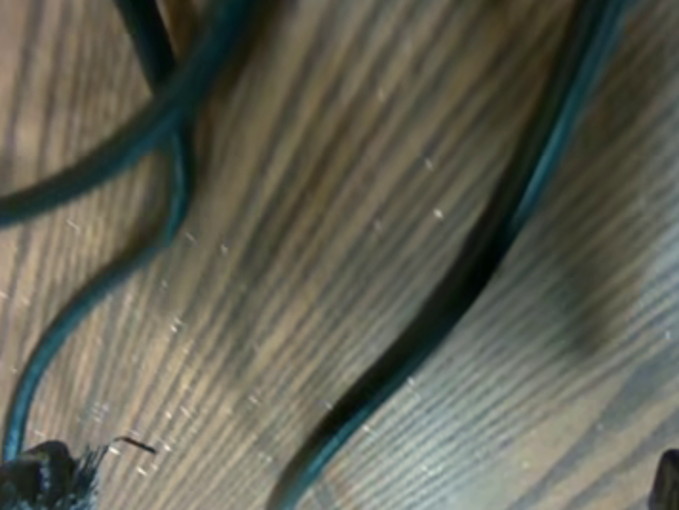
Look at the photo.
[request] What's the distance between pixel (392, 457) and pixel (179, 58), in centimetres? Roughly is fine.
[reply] 10 cm.
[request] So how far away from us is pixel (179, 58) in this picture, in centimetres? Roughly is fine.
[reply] 9 cm.
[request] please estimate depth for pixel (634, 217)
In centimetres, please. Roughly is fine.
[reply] 9 cm.
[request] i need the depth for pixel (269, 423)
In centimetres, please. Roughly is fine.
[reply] 15 cm.
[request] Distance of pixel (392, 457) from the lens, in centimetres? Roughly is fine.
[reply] 15 cm.
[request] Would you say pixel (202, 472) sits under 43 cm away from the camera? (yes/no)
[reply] Yes.
